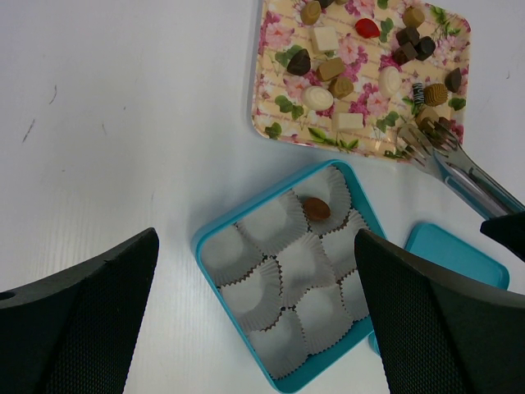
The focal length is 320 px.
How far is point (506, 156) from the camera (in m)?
0.474
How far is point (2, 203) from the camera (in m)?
0.290
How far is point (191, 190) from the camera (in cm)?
34.0
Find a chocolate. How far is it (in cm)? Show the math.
Location: (299, 65)
Opposite edges: (291, 73), (309, 55)
Size in pixels = √((309 - 291)² + (73 - 55)²) = 25 px
Actual size ≈ 2.7 cm
Distance from the camera = focal length · actual size / size in pixels = 320 · 2.7 / 25 = 34.6 cm
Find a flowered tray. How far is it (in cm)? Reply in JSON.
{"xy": [281, 118], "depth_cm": 36.8}
